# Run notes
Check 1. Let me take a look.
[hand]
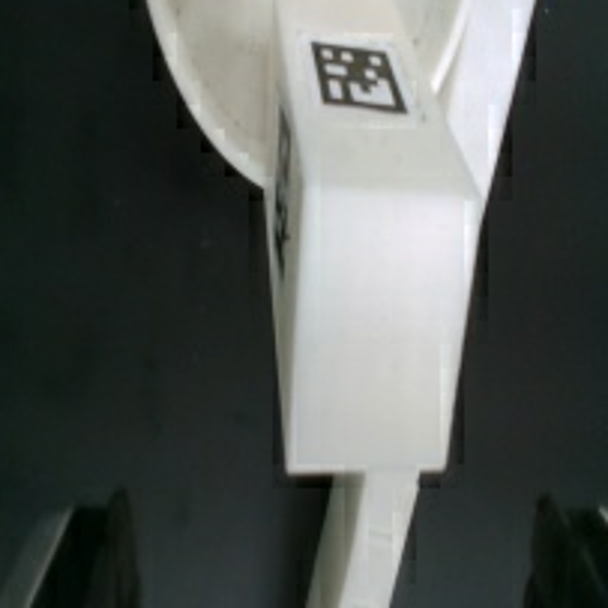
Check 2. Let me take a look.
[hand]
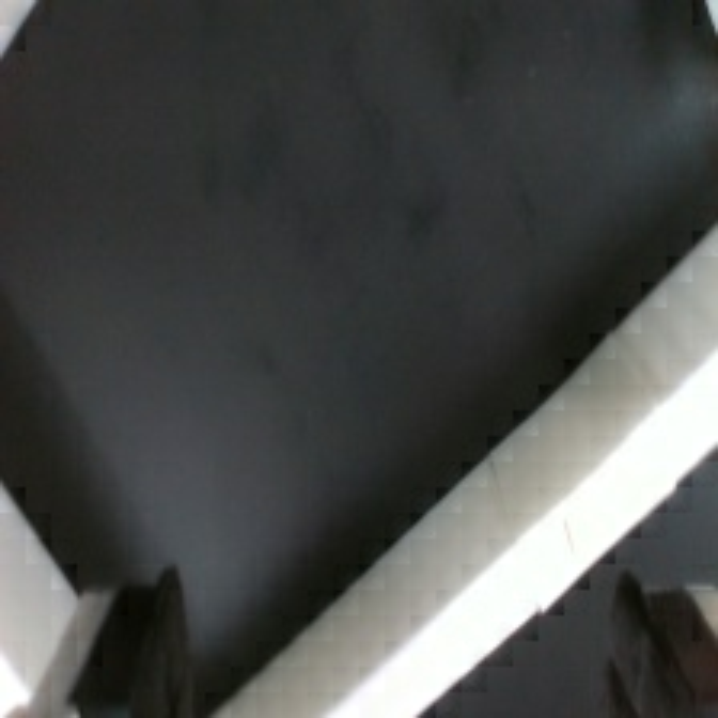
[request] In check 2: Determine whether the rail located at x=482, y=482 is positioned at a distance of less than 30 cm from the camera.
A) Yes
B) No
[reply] A) Yes
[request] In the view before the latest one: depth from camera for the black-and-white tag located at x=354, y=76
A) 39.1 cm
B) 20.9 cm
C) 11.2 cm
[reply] C) 11.2 cm
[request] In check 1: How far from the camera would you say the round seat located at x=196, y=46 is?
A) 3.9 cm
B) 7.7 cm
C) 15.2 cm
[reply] C) 15.2 cm
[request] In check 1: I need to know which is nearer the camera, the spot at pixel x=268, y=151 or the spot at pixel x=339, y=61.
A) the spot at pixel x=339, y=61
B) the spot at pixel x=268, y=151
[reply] A) the spot at pixel x=339, y=61
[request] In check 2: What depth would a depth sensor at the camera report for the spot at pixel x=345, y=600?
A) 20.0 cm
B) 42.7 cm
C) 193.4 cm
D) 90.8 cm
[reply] A) 20.0 cm
